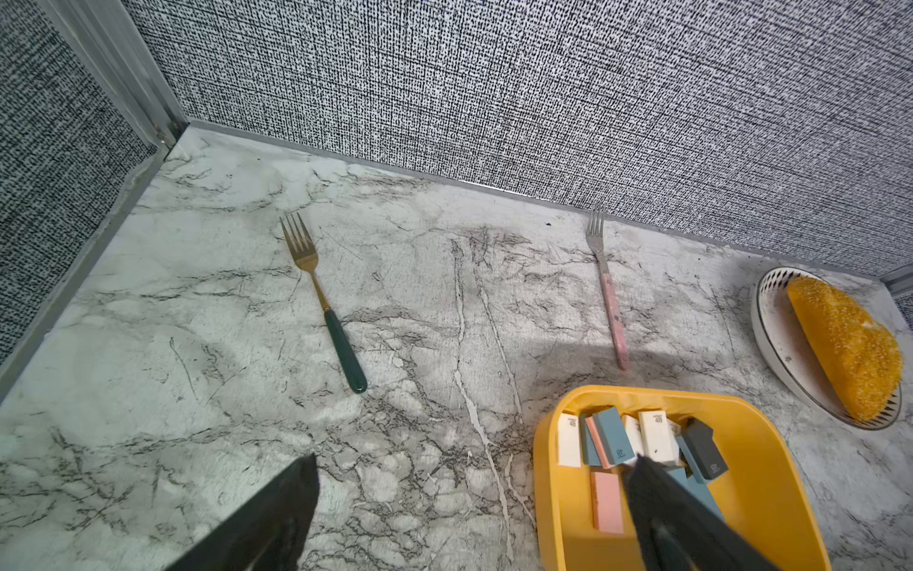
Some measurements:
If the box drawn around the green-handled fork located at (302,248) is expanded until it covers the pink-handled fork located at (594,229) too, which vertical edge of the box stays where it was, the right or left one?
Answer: Left.
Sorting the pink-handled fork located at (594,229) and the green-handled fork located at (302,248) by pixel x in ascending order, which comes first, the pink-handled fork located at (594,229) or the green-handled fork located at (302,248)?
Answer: The green-handled fork.
